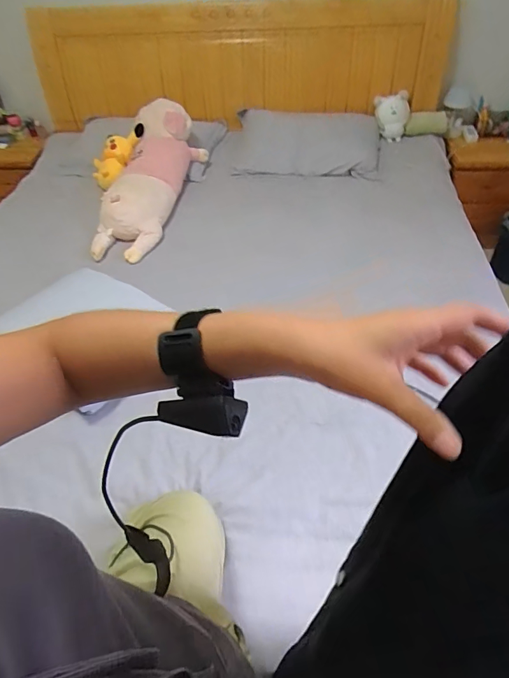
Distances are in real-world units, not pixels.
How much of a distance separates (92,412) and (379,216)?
4.590 feet

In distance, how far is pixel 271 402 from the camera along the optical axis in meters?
1.041

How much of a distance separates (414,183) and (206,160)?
2.945ft

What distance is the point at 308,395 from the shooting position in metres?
1.037

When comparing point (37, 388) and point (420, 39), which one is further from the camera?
point (420, 39)

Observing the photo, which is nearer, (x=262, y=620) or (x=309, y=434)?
(x=262, y=620)

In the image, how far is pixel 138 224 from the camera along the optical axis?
1.462m

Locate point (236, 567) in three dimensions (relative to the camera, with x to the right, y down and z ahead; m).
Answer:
(-0.036, 0.444, 0.801)

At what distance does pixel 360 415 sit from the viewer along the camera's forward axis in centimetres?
99.4

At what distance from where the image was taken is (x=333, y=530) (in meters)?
0.825

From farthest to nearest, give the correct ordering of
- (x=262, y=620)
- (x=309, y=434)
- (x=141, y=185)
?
(x=141, y=185) > (x=309, y=434) > (x=262, y=620)

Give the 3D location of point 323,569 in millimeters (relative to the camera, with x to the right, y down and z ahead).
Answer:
(130, 436, 778)

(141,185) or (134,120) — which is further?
(134,120)

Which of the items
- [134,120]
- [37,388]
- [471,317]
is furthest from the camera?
[134,120]

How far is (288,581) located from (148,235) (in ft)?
3.826

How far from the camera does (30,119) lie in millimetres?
2084

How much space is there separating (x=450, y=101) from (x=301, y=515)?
84.77 inches

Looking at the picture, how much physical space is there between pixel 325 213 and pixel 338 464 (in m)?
1.272

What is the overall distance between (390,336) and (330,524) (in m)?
0.690

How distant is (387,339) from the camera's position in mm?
262

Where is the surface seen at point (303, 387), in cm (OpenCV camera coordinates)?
(12.4, 12.2, 105.1)

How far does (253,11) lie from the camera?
1.747 m

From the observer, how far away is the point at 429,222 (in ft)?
5.544
